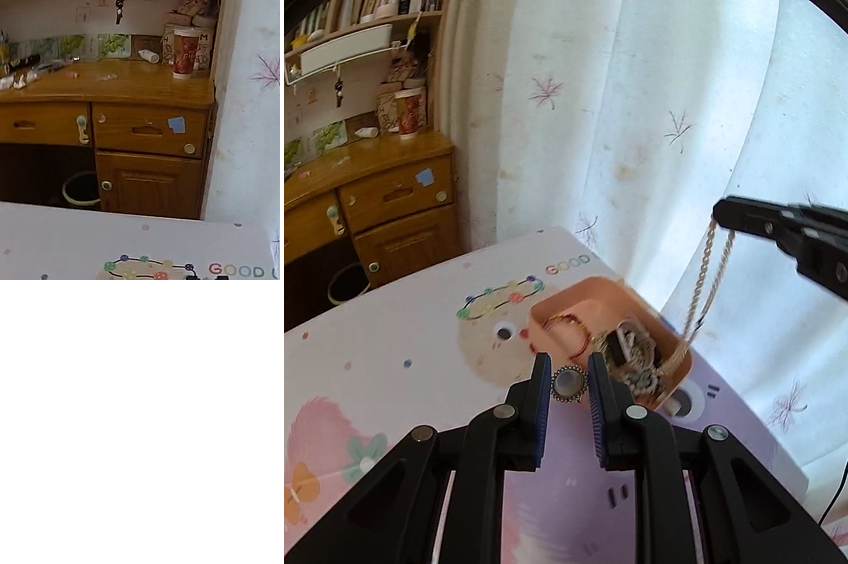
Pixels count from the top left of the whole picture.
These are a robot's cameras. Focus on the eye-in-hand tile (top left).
Query: camera distance: the surface at x=113, y=60 less than the surface at x=105, y=190? Format: JSON
Result: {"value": false}
Query: Tell me how far into the scene the surface at x=84, y=19 sits, measured from the camera. Report lengths in meters. Format: JSON
Result: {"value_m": 1.262}
Query: ok so the surface at x=261, y=140 and the surface at x=35, y=41, which one is further away from the camera in this shot
Format: JSON
Result: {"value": "surface at x=35, y=41"}
Query: Report the depth value at the surface at x=21, y=268. Report lengths in meters. Format: JSON
Result: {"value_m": 0.386}
